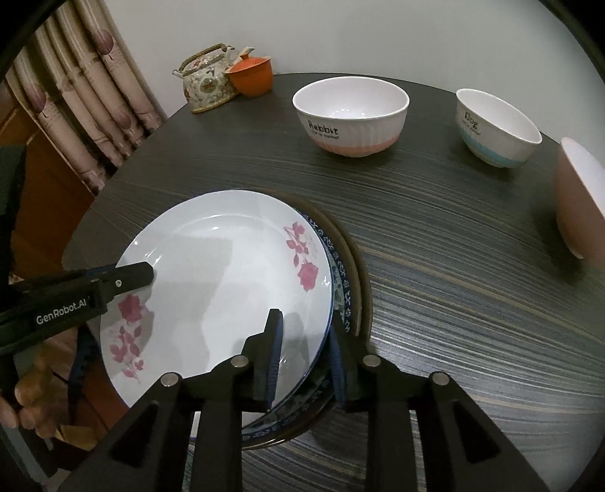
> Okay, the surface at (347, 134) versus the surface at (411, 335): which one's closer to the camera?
Looking at the surface at (347, 134) and the surface at (411, 335), the camera sits closer to the surface at (411, 335).
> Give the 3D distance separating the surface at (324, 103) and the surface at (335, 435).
Measured point to point, the surface at (324, 103) and the surface at (335, 435) are 304 millimetres apart.
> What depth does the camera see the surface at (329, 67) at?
The camera sees the surface at (329, 67) at a depth of 359 millimetres.
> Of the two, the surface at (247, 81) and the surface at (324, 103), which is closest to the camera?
Looking at the surface at (247, 81) and the surface at (324, 103), the camera sits closer to the surface at (324, 103).
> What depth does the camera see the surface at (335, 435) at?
From where the picture was taken, the surface at (335, 435) is about 114 millimetres away.
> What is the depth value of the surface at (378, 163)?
The surface at (378, 163) has a depth from the camera of 213 millimetres.
